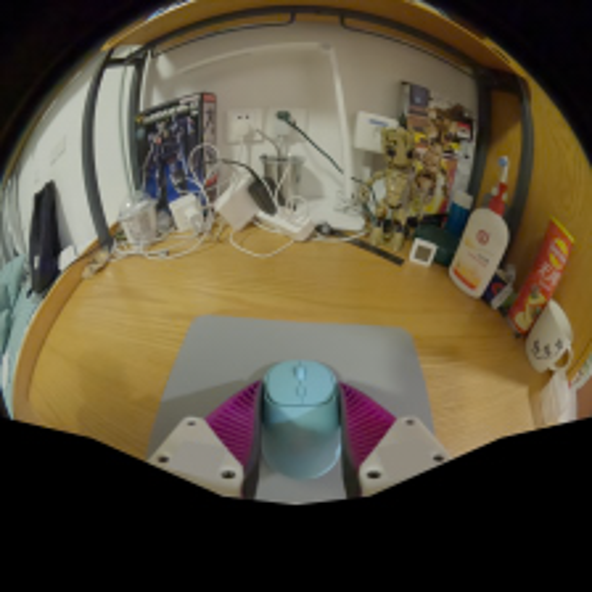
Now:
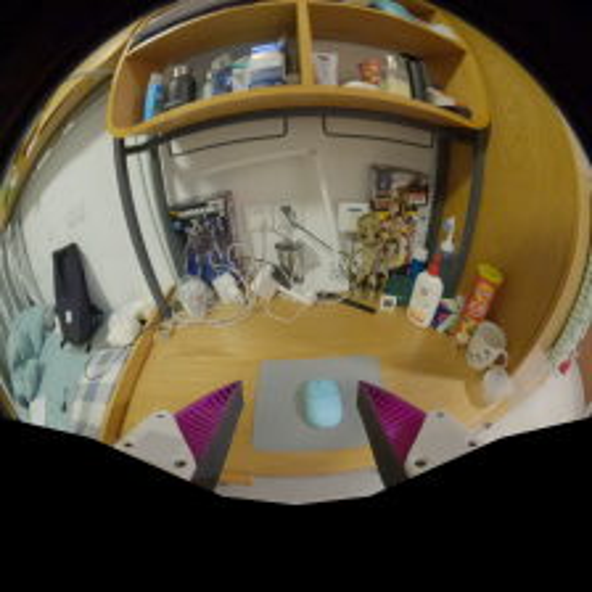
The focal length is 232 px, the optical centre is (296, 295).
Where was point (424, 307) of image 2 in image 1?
[479, 264]
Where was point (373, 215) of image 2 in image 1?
[405, 130]
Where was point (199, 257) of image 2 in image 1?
[159, 173]
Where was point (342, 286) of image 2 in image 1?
[353, 224]
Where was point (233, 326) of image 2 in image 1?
[178, 260]
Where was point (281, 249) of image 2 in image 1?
[268, 160]
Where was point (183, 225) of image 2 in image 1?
[147, 133]
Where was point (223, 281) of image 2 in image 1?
[182, 202]
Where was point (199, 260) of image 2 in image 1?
[159, 176]
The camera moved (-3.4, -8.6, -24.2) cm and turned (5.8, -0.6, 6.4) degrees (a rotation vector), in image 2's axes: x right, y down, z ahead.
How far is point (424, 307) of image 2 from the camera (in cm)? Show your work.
Match in image 1: (479, 264)
Lens distortion: too large to triangulate
Estimated depth ~ 52.2 cm
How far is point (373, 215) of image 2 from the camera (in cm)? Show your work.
Match in image 1: (405, 130)
Lens distortion: too large to triangulate
Estimated depth ~ 59.7 cm
